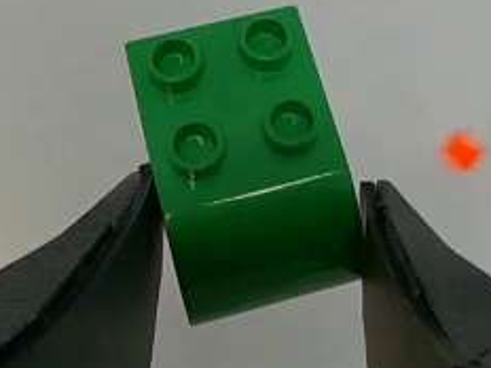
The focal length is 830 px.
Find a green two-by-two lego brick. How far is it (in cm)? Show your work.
Pixel: (242, 157)
Endpoints: (215, 23), (282, 298)
Span in pixels = √((282 - 215)² + (298 - 23)²) = 283 px
Physical span ≈ 4.9 cm
Distance = focal length · physical span / span in pixels = 830 · 4.9 / 283 = 14.4 cm
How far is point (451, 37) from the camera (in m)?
0.47
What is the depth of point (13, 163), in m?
0.37
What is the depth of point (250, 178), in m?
0.13
